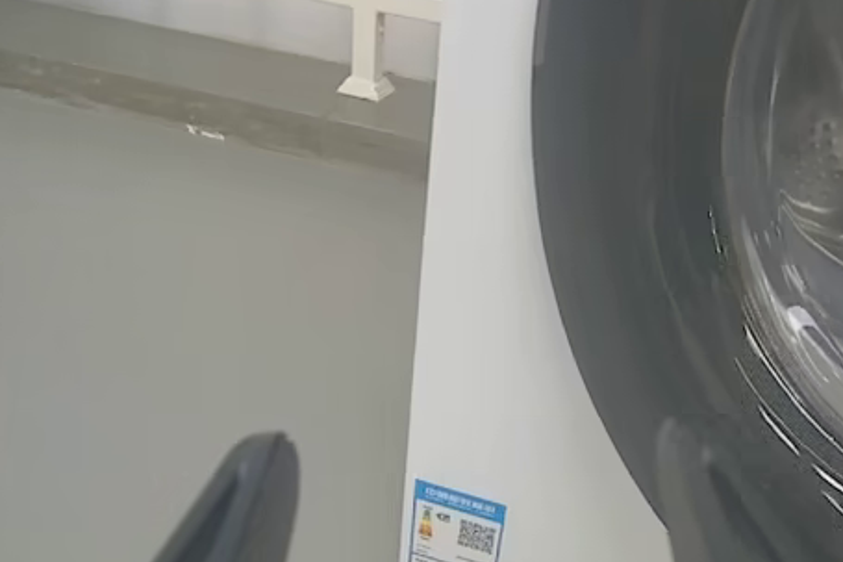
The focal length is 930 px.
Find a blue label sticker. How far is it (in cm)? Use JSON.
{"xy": [458, 520], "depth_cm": 63.7}
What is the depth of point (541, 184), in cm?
46.3
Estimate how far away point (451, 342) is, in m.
0.562
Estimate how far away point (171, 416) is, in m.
0.869
